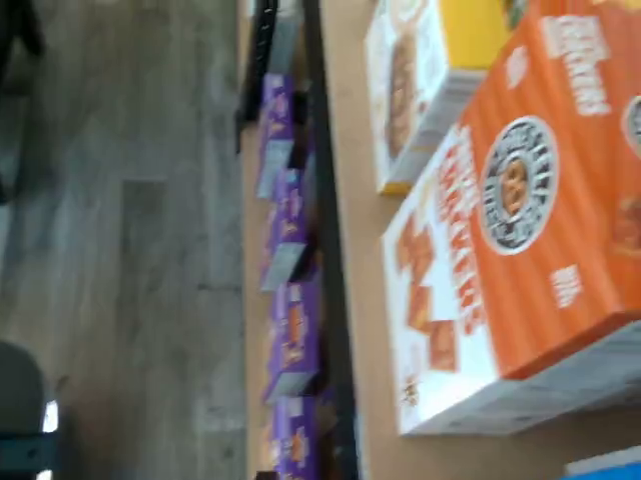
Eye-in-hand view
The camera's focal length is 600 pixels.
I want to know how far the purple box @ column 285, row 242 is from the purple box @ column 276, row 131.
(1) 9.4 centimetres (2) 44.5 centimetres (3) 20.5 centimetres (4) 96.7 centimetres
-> 3
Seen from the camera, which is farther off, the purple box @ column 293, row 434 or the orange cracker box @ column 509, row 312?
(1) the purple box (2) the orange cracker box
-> 1
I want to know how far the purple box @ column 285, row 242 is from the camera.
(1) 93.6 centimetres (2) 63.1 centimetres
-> 1
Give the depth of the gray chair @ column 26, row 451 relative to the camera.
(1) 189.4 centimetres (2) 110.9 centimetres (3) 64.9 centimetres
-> 3
